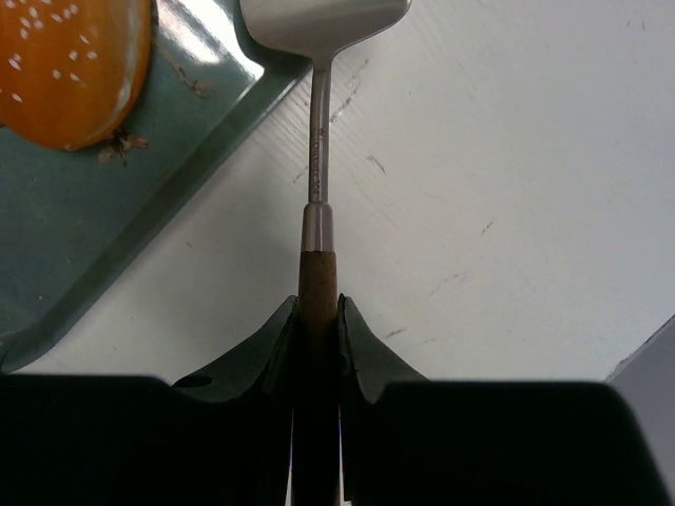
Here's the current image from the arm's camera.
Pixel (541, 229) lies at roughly 9.5 inches from the camera.
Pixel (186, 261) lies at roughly 7.6 inches from the camera.
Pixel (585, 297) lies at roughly 10.6 inches from the camera.
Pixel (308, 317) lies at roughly 4.5 inches from the camera.
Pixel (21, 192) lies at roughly 6.5 inches from the camera.
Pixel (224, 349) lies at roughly 8.5 inches from the camera.
